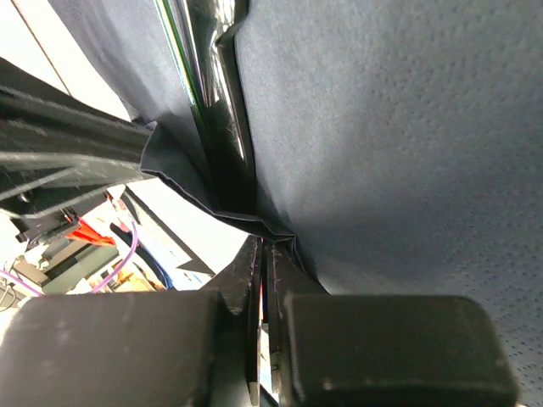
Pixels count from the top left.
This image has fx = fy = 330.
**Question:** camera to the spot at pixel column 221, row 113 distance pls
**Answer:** 107 millimetres.

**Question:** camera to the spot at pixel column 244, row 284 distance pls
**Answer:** 88 millimetres.

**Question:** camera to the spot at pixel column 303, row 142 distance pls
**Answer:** 92 millimetres.

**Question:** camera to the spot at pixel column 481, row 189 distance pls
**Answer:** 61 millimetres.

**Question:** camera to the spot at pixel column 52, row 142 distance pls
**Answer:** 141 millimetres.

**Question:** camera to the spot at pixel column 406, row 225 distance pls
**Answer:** 82 millimetres.

